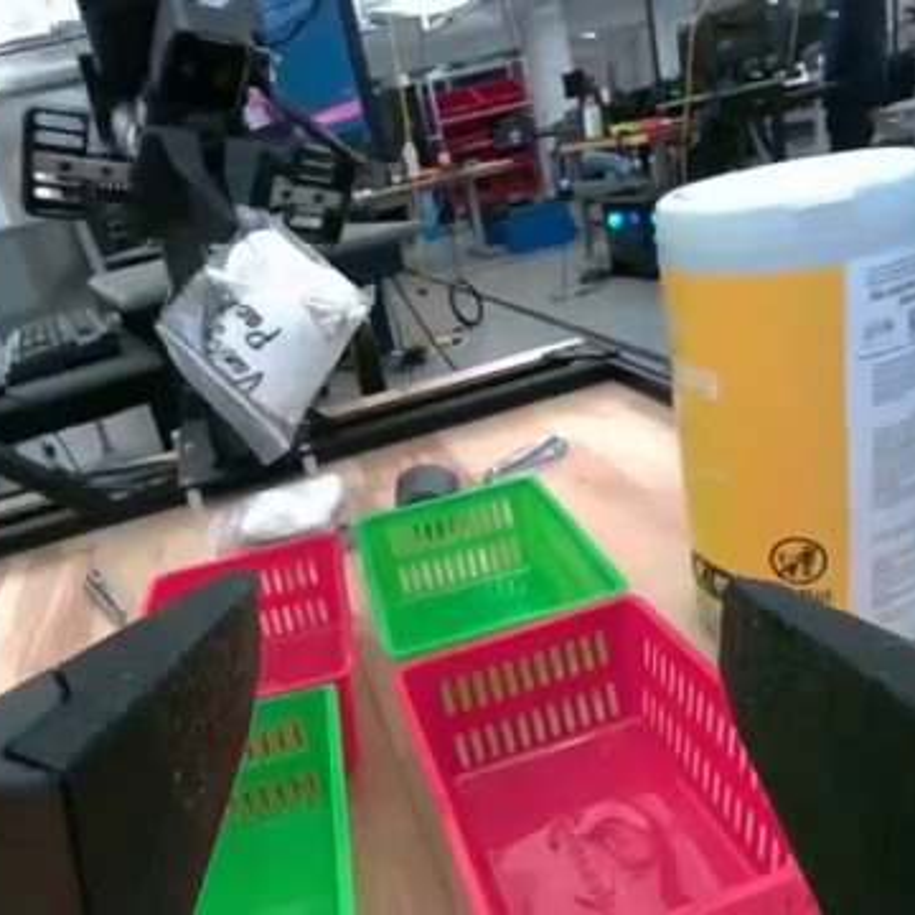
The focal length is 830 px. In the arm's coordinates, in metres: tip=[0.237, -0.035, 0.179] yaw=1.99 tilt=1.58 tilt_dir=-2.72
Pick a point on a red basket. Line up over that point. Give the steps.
Red basket: at (606, 812)
Where the gripper would land: below the picture
Error right in the picture ≈ 0.025 m
Error up in the picture ≈ 0.163 m
Picture right, in the arm's axes = (cos(yaw), sin(yaw)) = (cos(1.99), sin(1.99)) = (-0.407, 0.913)
Picture up, in the arm's axes = (-sin(yaw), cos(yaw)) = (-0.913, -0.407)
Move = error right × picture right + error up × picture up = 0.025 × (-0.407, 0.913) + 0.163 × (-0.913, -0.407) = (-0.159, -0.044) m
New position = tip + move = (0.237, -0.035) + (-0.159, -0.044) = (0.078, -0.079) m
Distance to move = √((-0.159)² + (-0.044)²) = 0.165 m
Lined up already (within 0.02 m)? 0.165 ≥ 0.02, so no
